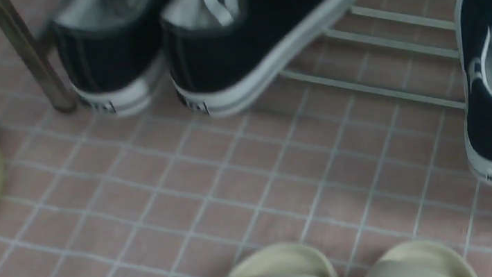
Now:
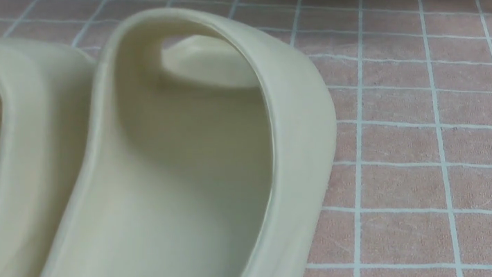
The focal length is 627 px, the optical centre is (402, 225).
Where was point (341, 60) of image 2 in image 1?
out of view
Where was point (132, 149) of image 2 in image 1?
out of view
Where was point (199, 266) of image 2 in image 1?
out of view
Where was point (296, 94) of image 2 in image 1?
out of view
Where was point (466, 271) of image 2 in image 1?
out of view
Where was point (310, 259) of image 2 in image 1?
out of view
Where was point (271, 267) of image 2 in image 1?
out of view
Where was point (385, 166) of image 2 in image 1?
out of view
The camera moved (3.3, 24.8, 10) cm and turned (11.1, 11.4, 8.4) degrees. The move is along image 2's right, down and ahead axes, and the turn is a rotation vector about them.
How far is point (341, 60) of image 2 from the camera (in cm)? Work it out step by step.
Same point in image 1: out of view, so can't triangulate
Estimated depth ≈ 45.0 cm
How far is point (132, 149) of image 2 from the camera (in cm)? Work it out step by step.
Same point in image 1: out of view, so can't triangulate
Estimated depth ≈ 31.7 cm
